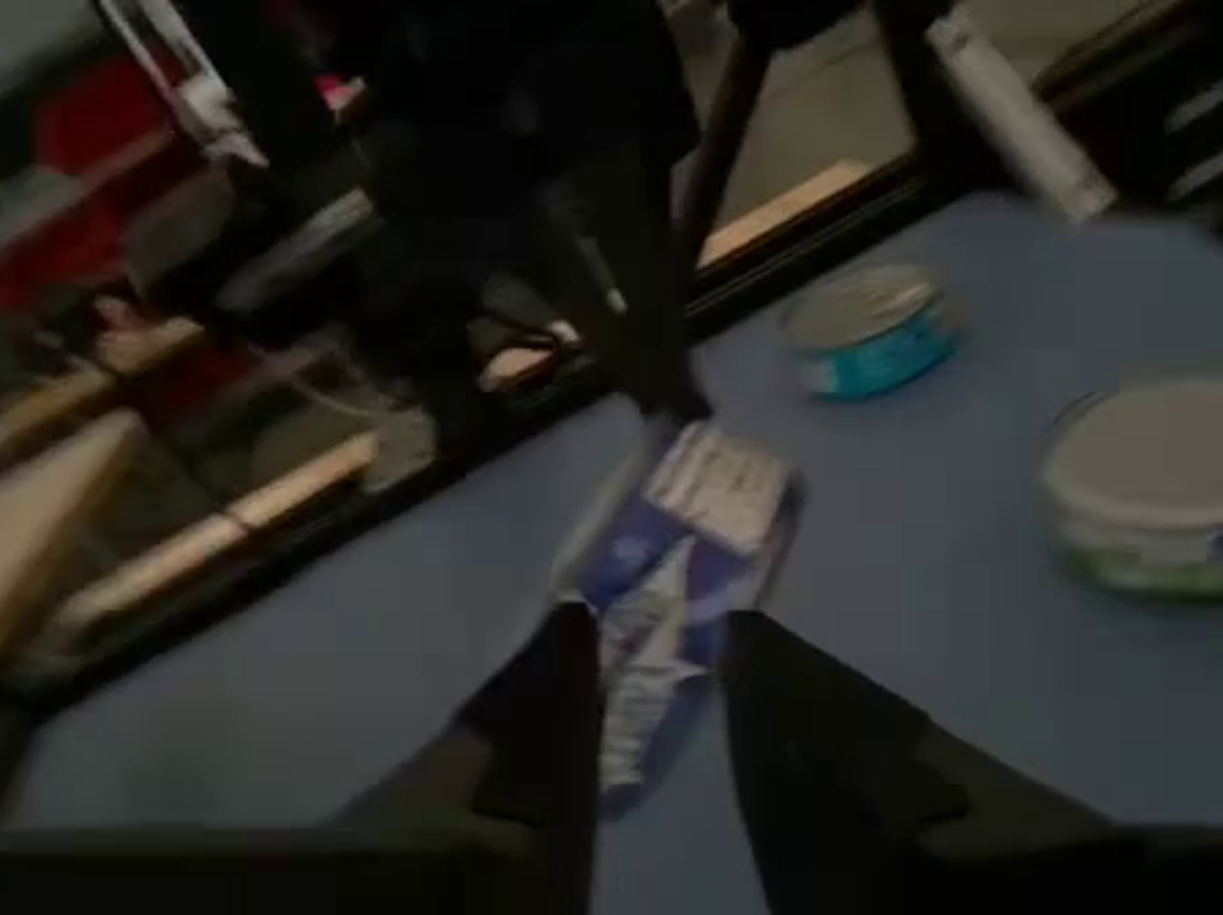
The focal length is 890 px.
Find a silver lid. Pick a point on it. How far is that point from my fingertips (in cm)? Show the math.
Where the fingertips would meet: at (684, 652), depth ≈ 11.0 cm
Silver lid: at (864, 300), depth ≈ 45.3 cm
Ahead = object depth − fingertip depth = 45.3 − 11.0 = 34.3 cm
Right of the fingertips ≈ 12.5 cm
Down from the fingertips ≈ -12.0 cm
Distance = √(ahead² + right² + down²) = √(34.3² + 12.5² + (-12.0)²) = 38.4 cm
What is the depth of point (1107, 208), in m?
0.480
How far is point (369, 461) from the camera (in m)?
0.659
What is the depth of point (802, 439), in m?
0.438
